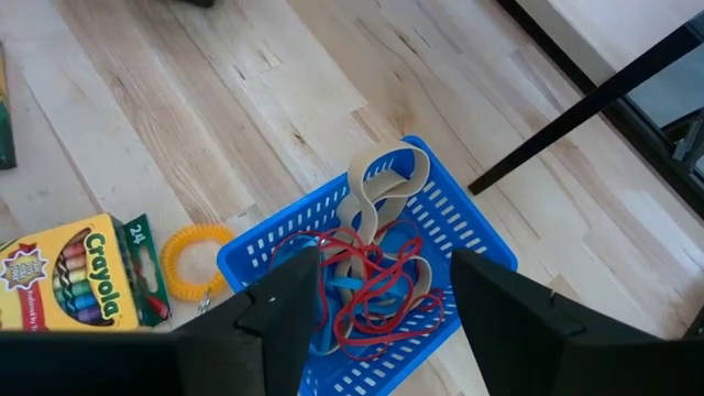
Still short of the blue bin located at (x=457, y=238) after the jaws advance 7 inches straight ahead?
no

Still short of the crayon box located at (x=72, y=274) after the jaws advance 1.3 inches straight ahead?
yes

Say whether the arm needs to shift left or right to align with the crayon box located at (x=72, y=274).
left

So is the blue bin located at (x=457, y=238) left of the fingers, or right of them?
right

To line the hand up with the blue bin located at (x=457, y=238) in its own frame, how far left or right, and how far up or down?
right: 2.5 inches and down: 2.4 inches

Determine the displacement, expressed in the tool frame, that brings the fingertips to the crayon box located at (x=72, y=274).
left: 6.5 inches, down: 2.1 inches and forward: 2.9 inches

